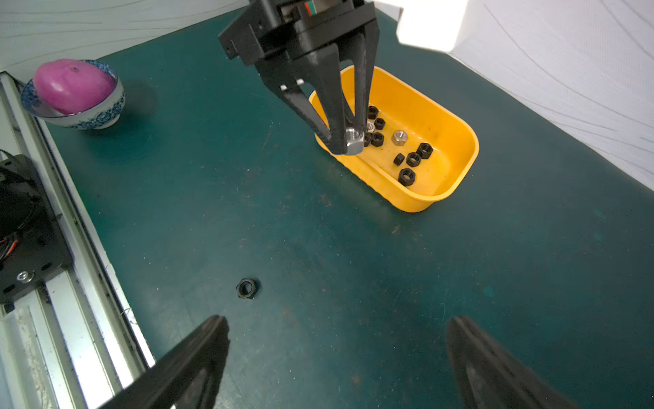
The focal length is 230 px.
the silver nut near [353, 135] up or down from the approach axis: up
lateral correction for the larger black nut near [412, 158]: right
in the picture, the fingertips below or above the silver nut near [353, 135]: below
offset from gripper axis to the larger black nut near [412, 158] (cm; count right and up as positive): 13.2, -3.0
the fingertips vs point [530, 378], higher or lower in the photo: higher
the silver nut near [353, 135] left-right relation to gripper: right
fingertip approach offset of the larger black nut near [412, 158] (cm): 32.5
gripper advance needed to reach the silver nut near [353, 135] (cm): 13.9
